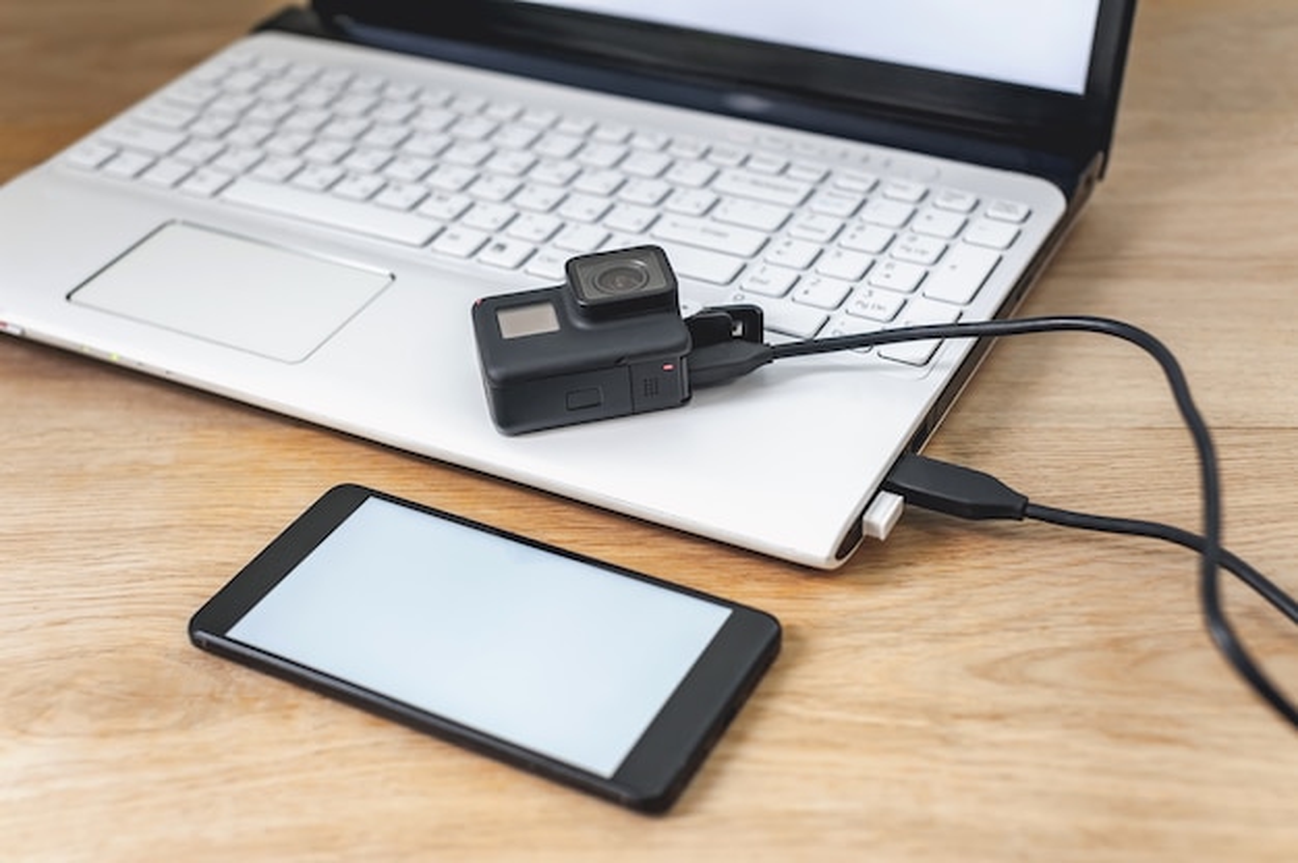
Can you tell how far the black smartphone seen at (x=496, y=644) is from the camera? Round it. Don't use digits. fifty-eight centimetres
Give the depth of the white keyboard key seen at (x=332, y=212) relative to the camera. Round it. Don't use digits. seventy-three centimetres
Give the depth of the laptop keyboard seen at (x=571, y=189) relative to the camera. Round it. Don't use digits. seventy-three centimetres
